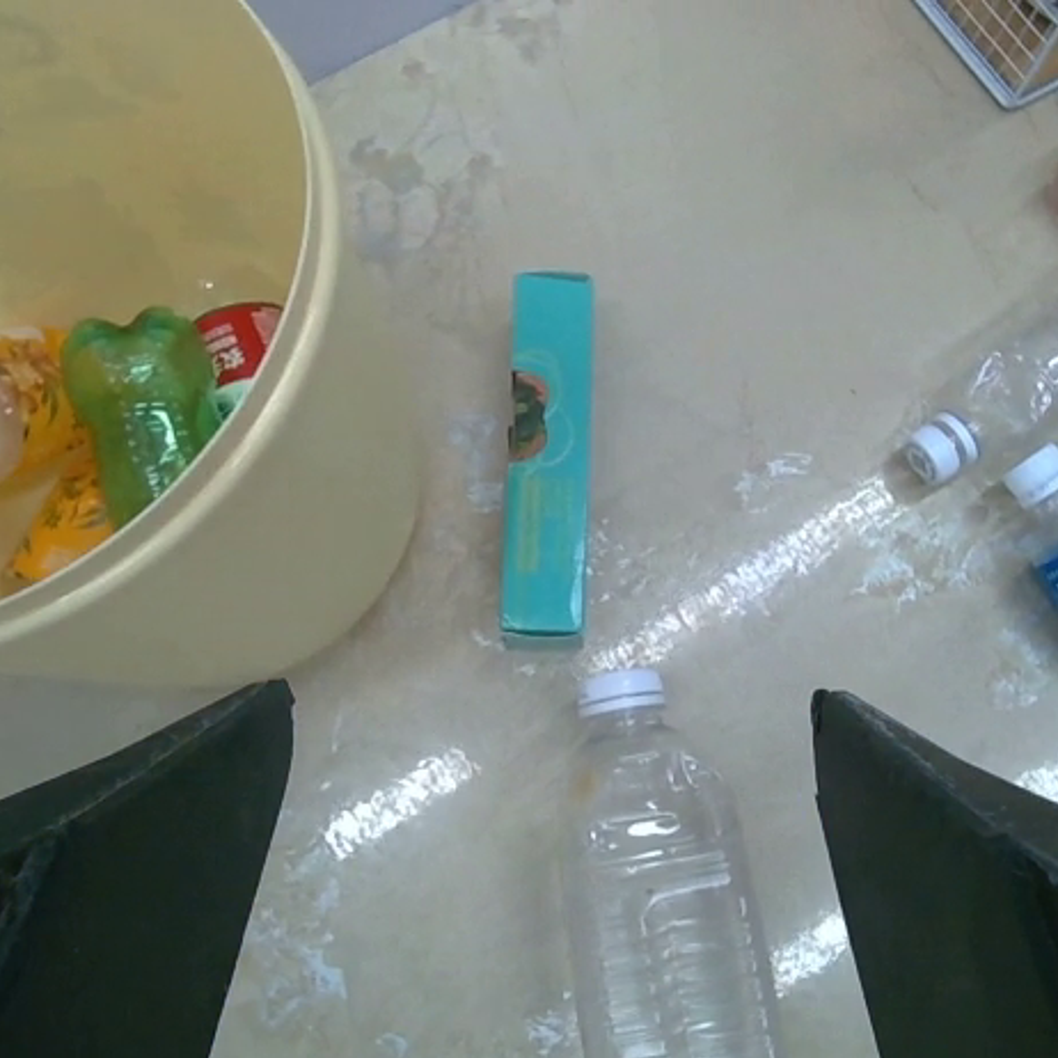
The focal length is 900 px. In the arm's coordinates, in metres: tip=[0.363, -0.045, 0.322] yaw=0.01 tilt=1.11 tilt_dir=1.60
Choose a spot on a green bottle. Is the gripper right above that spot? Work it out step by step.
Green bottle: pixel (136, 379)
Going straight down, the gripper lands at: (587, 765)
Gap right in the image: about -0.186 m
Gap up in the image: about 0.153 m
Image right, in the arm's axes = (cos(yaw), sin(yaw)) = (cos(0.01), sin(0.01)) = (1.000, 0.010)
Image up, in the arm's axes = (-sin(yaw), cos(yaw)) = (-0.010, 1.000)
Move = gap right * image right + gap up * image up = -0.186 * (1.000, 0.010) + 0.153 * (-0.010, 1.000) = (-0.188, 0.151) m
Goal = tip + move = (0.363, -0.045) + (-0.188, 0.151) = (0.175, 0.106) m
Distance to move = sqrt((-0.188)^2 + 0.151^2) = 0.241 m
Lined up (within 0.02 m)? 0.241 >= 0.02, so no
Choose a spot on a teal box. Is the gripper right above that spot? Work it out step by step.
Teal box: pixel (548, 482)
Going straight down, the gripper lands at: (587, 765)
Gap right in the image: about -0.020 m
Gap up in the image: about 0.133 m
Image right, in the arm's axes = (cos(yaw), sin(yaw)) = (cos(0.01), sin(0.01)) = (1.000, 0.010)
Image up, in the arm's axes = (-sin(yaw), cos(yaw)) = (-0.010, 1.000)
Move = gap right * image right + gap up * image up = -0.020 * (1.000, 0.010) + 0.133 * (-0.010, 1.000) = (-0.021, 0.133) m
Goal = tip + move = (0.363, -0.045) + (-0.021, 0.133) = (0.342, 0.088) m
Distance to move = sqrt((-0.021)^2 + 0.133^2) = 0.135 m
Lined up (within 0.02 m)? 0.135 >= 0.02, so no
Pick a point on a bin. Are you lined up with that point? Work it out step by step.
Bin: pixel (65, 161)
Going straight down, the gripper lands at: (587, 765)
Gap right in the image: about -0.219 m
Gap up in the image: about 0.242 m
Image right, in the arm's axes = (cos(yaw), sin(yaw)) = (cos(0.01), sin(0.01)) = (1.000, 0.010)
Image up, in the arm's axes = (-sin(yaw), cos(yaw)) = (-0.010, 1.000)
Move = gap right * image right + gap up * image up = -0.219 * (1.000, 0.010) + 0.242 * (-0.010, 1.000) = (-0.221, 0.240) m
Goal = tip + move = (0.363, -0.045) + (-0.221, 0.240) = (0.142, 0.195) m
Distance to move = sqrt((-0.221)^2 + 0.240^2) = 0.326 m
Lined up (within 0.02 m)? 0.326 >= 0.02, so no
